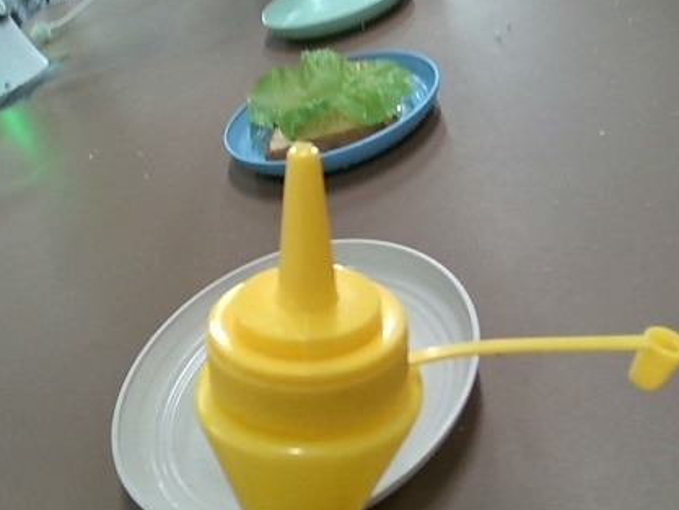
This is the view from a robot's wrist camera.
**Question:** How distant is the yellow squeeze bottle at (306,385) from the spot at pixel (543,224)? Use centimeters.
**Answer:** 31.9

**Question:** need distance the spot at pixel (323,421) to the spot at pixel (388,333)
Use centimeters.
**Answer:** 2.0

**Question:** Report the depth value at the yellow squeeze bottle at (306,385). Use centimeters.
**Answer:** 10.4

